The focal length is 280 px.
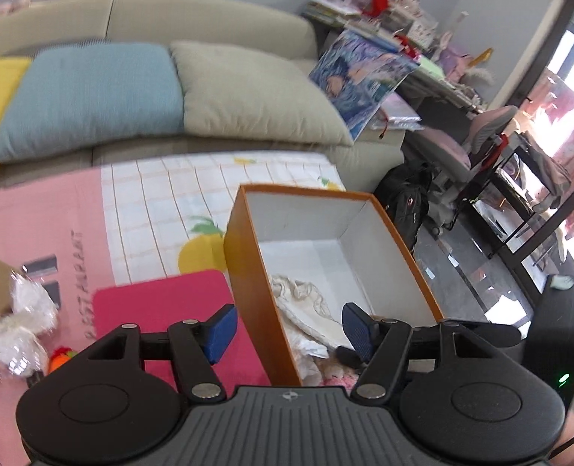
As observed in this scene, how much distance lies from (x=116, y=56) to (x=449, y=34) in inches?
79.20

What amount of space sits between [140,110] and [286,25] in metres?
0.99

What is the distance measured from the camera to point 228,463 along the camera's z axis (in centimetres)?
3.7

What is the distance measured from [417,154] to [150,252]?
1464 millimetres

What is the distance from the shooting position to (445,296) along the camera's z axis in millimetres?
1138

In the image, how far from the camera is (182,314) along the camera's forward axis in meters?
0.20

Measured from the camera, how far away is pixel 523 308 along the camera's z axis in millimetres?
1361

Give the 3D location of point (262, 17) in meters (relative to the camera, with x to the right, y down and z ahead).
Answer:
(-0.110, -0.964, 0.970)

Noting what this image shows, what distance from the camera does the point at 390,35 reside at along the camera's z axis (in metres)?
0.91

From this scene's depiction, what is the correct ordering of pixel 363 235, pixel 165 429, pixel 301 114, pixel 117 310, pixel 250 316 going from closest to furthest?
pixel 165 429, pixel 117 310, pixel 250 316, pixel 363 235, pixel 301 114

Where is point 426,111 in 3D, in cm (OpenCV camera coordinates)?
(103.7, -92.0, 176.7)

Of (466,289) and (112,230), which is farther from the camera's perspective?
(466,289)

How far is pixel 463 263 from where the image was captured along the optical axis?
4.527ft

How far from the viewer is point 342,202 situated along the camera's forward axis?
405 millimetres

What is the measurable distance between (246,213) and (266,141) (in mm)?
396

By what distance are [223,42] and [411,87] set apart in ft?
3.49

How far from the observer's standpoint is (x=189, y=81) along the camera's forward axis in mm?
511

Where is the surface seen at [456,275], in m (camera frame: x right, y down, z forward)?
(0.897, 0.217, 1.275)

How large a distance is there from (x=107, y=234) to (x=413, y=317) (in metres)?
0.44

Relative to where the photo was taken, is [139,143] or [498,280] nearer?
[139,143]

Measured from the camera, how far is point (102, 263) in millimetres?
306

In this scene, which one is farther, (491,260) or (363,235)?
(491,260)

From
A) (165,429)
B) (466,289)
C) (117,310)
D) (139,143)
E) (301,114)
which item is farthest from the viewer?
(466,289)
